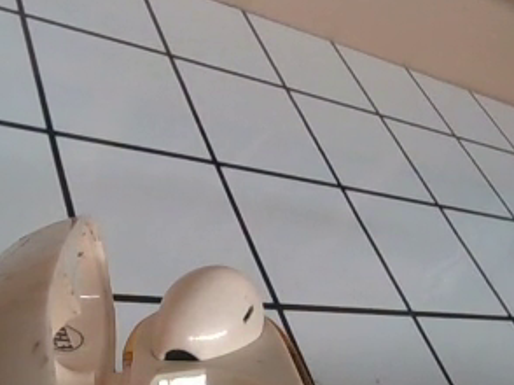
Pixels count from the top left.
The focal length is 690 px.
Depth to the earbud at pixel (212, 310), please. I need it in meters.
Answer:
0.08
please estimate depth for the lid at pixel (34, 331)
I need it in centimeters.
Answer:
7
